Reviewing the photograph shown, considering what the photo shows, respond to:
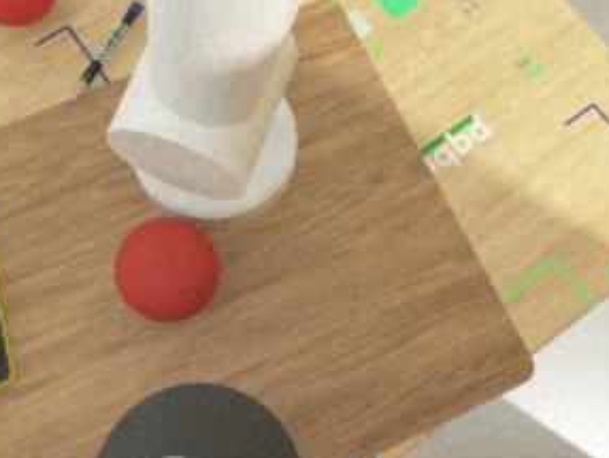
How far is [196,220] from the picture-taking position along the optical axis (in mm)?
552

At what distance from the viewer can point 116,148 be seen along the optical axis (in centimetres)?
48.7

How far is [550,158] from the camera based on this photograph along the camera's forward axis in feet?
1.971

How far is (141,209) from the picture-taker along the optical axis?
576 millimetres

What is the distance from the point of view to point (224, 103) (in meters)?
0.411

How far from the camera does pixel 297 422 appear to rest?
537 mm

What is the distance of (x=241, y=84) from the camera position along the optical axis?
15.32 inches

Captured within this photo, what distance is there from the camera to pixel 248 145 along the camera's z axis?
1.519 ft

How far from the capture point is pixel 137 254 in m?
0.498
